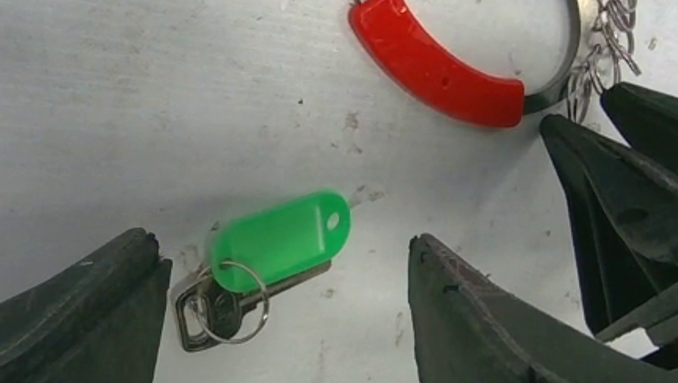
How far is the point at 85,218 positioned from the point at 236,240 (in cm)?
4.1

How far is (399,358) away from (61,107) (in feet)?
0.502

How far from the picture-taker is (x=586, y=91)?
26.5 cm

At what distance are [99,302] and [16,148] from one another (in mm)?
67

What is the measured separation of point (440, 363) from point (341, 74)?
0.349 feet

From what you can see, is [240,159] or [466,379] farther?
[240,159]

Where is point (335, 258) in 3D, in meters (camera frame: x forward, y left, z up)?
(0.219, 0.001, -0.021)

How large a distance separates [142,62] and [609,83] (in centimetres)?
19.1

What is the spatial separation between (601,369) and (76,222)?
0.425ft

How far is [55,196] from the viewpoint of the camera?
160 millimetres

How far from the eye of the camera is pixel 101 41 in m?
0.155

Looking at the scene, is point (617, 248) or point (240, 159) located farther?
point (617, 248)

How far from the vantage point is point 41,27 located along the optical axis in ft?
0.480

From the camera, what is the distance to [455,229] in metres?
0.248

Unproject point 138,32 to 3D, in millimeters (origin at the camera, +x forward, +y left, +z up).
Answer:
(159, 48, 38)

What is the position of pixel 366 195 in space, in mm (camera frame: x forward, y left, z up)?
(218, -9, -1)

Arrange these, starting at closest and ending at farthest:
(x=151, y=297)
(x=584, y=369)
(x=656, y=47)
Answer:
(x=584, y=369) → (x=151, y=297) → (x=656, y=47)

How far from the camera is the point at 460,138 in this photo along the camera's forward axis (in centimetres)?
23.5

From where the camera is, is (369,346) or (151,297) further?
(369,346)

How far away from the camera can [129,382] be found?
11.9 centimetres

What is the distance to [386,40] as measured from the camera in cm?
19.7

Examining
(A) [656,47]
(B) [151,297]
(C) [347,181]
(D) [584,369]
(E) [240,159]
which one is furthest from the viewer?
(A) [656,47]

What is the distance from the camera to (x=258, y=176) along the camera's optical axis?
192mm
